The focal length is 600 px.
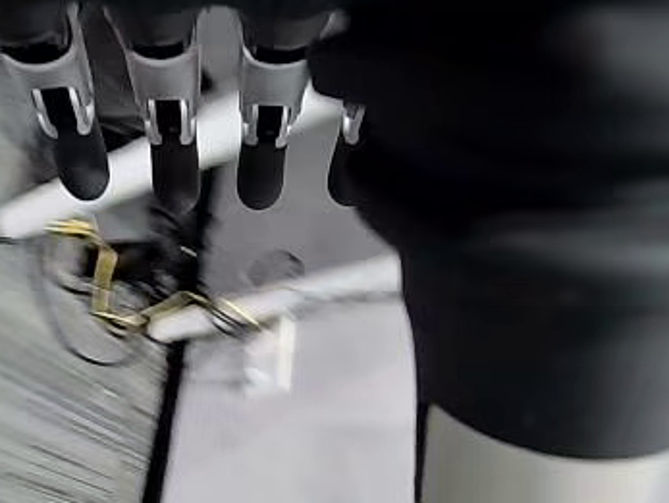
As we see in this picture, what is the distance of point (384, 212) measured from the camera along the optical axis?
2.90 inches

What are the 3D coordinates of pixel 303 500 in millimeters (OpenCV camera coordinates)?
(-45, 373, 864)

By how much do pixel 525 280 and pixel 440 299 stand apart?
0.011m

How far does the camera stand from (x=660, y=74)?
53mm

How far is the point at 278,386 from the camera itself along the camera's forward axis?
99.8 centimetres

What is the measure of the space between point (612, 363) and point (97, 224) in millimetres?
990

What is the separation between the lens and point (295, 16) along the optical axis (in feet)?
0.237

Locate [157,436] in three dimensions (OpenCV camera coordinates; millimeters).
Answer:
(-310, 323, 991)

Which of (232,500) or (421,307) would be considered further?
(232,500)

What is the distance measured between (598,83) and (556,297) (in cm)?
2.1

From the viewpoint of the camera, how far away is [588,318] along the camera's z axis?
0.214 feet

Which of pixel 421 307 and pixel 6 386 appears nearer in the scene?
pixel 421 307

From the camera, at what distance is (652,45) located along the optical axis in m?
0.052

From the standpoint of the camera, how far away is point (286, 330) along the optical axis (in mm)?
1057

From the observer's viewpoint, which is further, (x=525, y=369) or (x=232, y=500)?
(x=232, y=500)

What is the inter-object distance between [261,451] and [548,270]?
942 millimetres

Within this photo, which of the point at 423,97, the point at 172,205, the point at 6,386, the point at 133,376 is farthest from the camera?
the point at 133,376

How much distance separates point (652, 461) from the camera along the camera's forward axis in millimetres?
78

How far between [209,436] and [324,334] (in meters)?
0.269

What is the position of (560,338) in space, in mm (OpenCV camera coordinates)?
(24, 10, 67)

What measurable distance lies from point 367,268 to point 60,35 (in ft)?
2.825

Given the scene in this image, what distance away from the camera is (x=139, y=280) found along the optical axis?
1.019 metres

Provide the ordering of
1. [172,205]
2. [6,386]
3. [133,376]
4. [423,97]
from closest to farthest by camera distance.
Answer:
[423,97]
[172,205]
[6,386]
[133,376]
